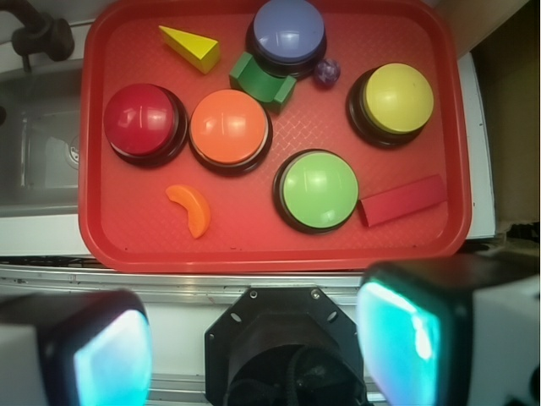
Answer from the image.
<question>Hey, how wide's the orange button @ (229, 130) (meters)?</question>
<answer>0.070 metres</answer>
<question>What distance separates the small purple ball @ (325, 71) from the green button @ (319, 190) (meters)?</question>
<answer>0.121 metres</answer>
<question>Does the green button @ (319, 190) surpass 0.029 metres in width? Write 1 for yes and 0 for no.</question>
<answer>1</answer>
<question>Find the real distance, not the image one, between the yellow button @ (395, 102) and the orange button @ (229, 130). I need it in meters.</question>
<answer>0.162 metres</answer>
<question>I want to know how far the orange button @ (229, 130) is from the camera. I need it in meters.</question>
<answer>0.256 metres</answer>
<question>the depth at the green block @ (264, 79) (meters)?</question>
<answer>0.279 metres</answer>
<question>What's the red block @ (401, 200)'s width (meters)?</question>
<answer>0.030 metres</answer>
